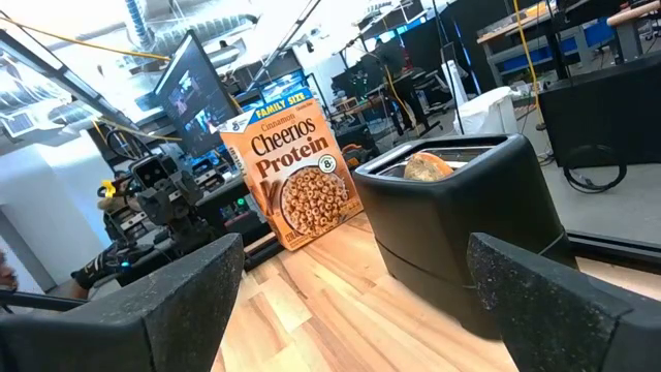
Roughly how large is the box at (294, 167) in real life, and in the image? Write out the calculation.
True size: about 29.4 cm
Edges: (261, 106), (329, 229)
Size in pixels = sqrt((329 - 261)^2 + (229 - 106)^2) = 141 px
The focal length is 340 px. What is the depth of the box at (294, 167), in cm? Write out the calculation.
Distance from the camera = focal length * true size / size in pixels = 340 * 29.4 / 141 = 70.9 cm
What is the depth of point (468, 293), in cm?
30.6
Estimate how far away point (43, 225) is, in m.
5.14
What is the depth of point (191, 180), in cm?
57.5
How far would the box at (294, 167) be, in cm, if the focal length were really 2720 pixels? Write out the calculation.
Distance from the camera = focal length * true size / size in pixels = 2720 * 29.4 / 141 = 567.1 cm
